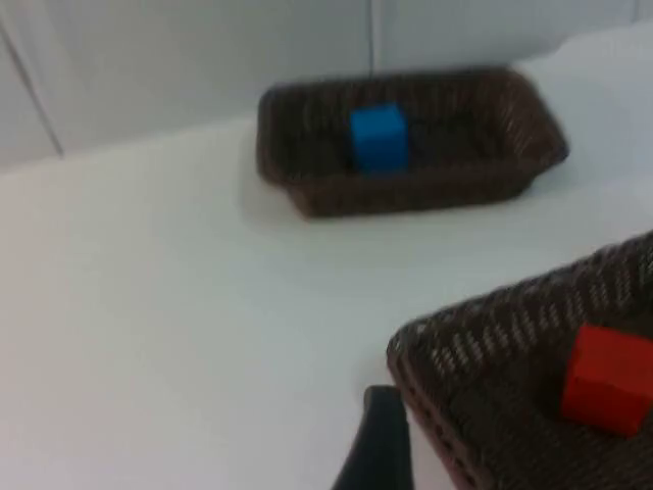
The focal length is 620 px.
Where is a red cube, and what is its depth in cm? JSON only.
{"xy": [608, 388], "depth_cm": 40.5}
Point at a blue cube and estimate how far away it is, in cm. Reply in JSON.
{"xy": [380, 138], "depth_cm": 62.2}
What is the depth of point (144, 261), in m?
0.60
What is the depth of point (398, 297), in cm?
55.0
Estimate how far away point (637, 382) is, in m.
0.41
